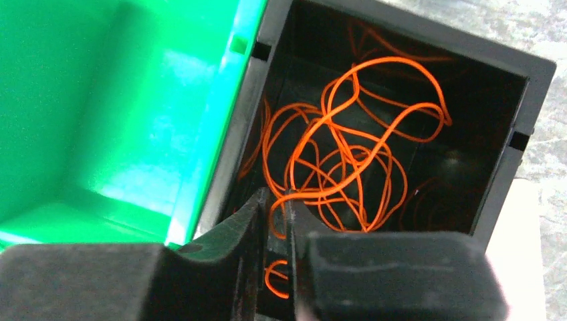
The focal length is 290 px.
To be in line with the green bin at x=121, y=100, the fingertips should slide 4.2in to the left.
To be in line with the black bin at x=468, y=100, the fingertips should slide 3.7in to the right.
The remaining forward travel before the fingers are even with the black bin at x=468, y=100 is 1.3in.
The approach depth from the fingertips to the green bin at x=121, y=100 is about 2.8in.
